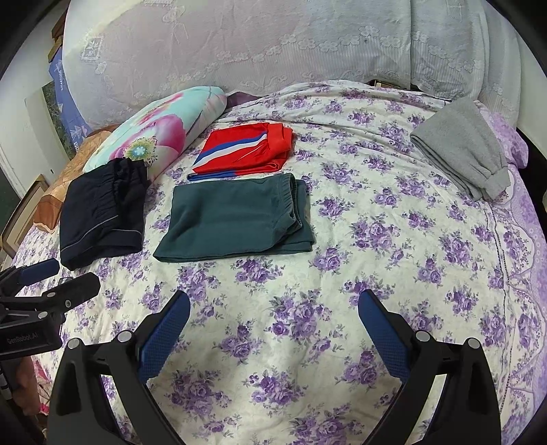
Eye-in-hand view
Of the pair the cream sheet at (273, 342) and point (344, 168), the one farther out is point (344, 168).
The actual distance between point (112, 188) and the cream sheet at (273, 342) is close to 0.398 meters.
Relative to the camera, point (381, 96) sits at a depth of 0.404 meters.
The estimated depth of point (112, 188) from the camera is 0.319 meters.
Out of point (216, 99) and point (110, 304), closest to the camera is point (110, 304).
